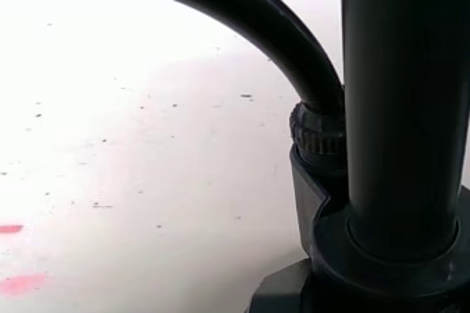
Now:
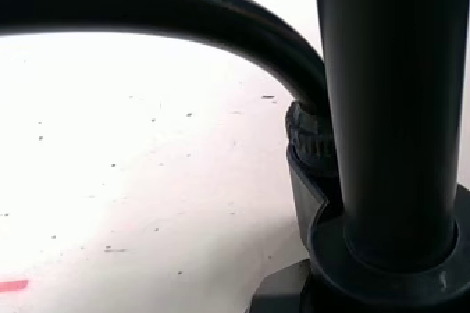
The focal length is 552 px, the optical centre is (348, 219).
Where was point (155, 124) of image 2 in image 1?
[144, 111]
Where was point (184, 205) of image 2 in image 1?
[166, 174]
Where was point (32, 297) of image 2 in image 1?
[25, 238]
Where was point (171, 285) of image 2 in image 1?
[151, 235]
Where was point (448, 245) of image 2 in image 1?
on the gripper
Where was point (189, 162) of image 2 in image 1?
[173, 141]
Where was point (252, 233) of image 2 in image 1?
[225, 199]
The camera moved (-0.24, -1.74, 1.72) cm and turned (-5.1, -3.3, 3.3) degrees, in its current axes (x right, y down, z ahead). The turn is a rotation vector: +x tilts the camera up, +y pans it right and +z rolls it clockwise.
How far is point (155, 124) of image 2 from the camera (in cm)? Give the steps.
In image 1: (144, 111)
Lens distortion: small
Without the rotation = (144, 111) rotated by (5.1, 3.3, -3.3) degrees = (168, 73)
Shift in y = 73 - 124 = -51 px
Pixels from centre = 73 - 219 = -146 px
Depth = (focal length * move down - pixels from centre * move ahead) / shift = (552 * (-1.74) - (-146) * 1.72) / (-51) = (-960.48 - (-251.12)) / (-51) = -709.36 / (-51) = 13.9 cm
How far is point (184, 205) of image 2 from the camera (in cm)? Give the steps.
In image 1: (166, 174)
Lens distortion: small
Without the rotation = (166, 174) rotated by (5.1, 3.3, -3.3) degrees = (195, 135)
Shift in y = 135 - 205 = -70 px
Pixels from centre = 135 - 219 = -84 px
Depth = (focal length * move down - pixels from centre * move ahead) / shift = (552 * (-1.74) - (-84) * 1.72) / (-70) = (-960.48 - (-144.48)) / (-70) = -816 / (-70) = 11.7 cm
